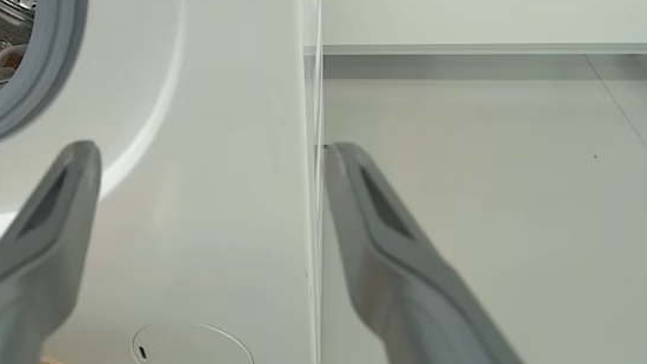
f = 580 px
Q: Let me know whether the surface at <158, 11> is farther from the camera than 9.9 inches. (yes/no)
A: yes
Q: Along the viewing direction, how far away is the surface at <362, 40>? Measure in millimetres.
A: roughly 980 millimetres
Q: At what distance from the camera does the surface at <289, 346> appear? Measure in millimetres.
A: roughly 480 millimetres
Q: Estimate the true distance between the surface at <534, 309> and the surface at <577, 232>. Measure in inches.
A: roughly 5.6 inches
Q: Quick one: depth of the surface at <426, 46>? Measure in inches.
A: roughly 38.9 inches
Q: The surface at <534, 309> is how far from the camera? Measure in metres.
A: roughly 0.657 metres
